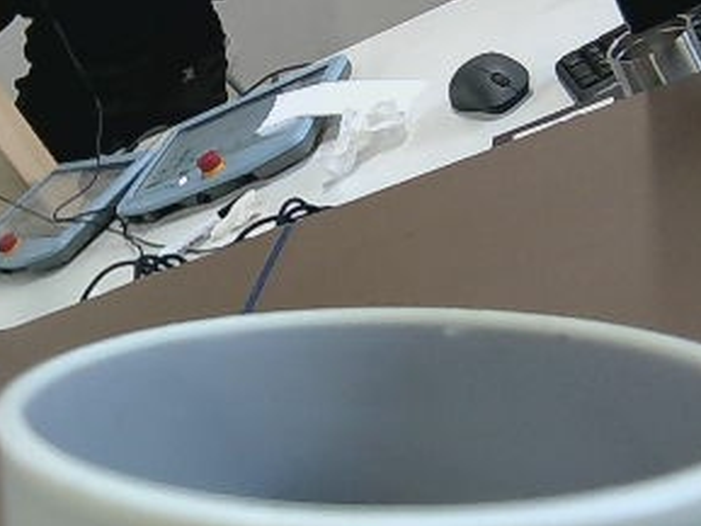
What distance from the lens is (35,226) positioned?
152.4cm

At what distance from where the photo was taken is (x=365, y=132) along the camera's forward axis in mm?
1173

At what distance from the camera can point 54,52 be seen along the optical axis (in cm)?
192.1

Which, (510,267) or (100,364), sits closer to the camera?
(100,364)

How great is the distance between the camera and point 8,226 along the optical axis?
1.594 meters

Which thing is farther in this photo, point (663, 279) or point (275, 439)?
point (663, 279)

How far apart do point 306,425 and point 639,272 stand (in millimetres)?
457

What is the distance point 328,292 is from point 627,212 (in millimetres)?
207

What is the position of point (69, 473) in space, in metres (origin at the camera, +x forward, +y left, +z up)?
(0.105, 0.027, -0.020)

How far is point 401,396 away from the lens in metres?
0.158

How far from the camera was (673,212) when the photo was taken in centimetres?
61.9

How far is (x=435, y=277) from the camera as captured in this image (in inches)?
27.24

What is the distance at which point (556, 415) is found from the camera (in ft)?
0.499

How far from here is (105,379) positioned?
14.0 cm

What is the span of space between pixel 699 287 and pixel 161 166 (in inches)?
38.94

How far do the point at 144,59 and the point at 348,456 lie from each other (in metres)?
1.833

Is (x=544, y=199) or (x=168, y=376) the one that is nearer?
(x=168, y=376)

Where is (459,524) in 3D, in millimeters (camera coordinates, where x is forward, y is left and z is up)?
(96, -9, -22)

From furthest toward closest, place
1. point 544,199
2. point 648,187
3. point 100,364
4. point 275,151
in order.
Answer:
point 275,151, point 544,199, point 648,187, point 100,364

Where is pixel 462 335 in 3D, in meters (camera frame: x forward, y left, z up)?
(0.155, -0.015, -0.010)

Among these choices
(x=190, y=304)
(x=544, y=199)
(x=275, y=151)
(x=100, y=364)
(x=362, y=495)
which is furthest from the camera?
(x=275, y=151)

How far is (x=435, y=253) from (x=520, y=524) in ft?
2.041

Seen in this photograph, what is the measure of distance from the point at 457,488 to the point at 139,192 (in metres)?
1.276
